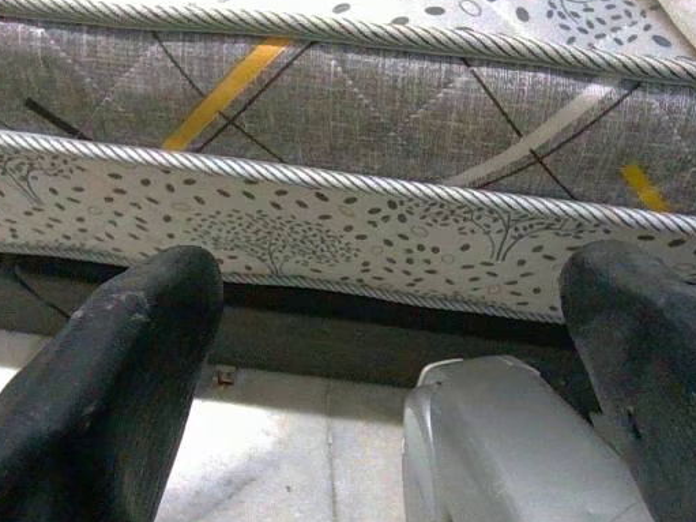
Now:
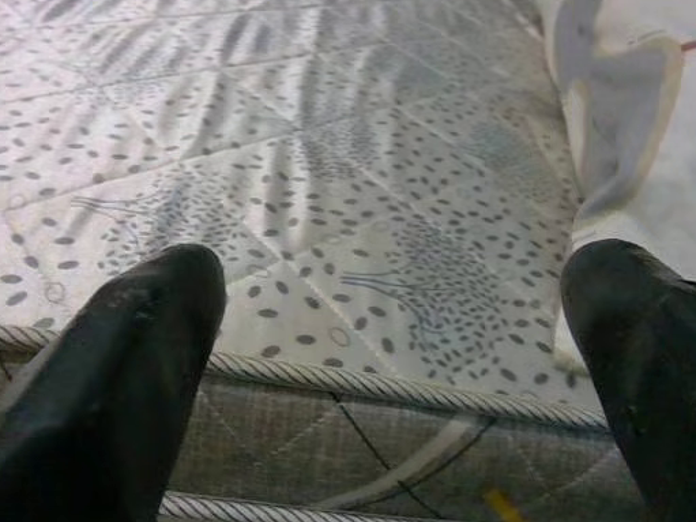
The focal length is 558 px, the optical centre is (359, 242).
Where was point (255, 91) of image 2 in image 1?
out of view
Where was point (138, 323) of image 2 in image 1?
on the gripper
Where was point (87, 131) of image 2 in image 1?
out of view
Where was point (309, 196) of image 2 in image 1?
out of view
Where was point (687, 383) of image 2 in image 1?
on the gripper
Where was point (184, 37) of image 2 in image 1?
out of view
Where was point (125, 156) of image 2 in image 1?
out of view
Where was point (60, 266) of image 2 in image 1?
out of view
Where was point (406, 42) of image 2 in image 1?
out of view
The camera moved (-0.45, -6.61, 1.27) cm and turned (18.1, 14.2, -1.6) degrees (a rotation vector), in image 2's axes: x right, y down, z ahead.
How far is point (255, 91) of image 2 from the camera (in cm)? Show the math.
In image 1: out of view, so can't triangulate
Depth ≈ 42.1 cm
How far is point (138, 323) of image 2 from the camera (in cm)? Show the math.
In image 1: it moves with the camera, so can't triangulate
Depth ≈ 6.9 cm
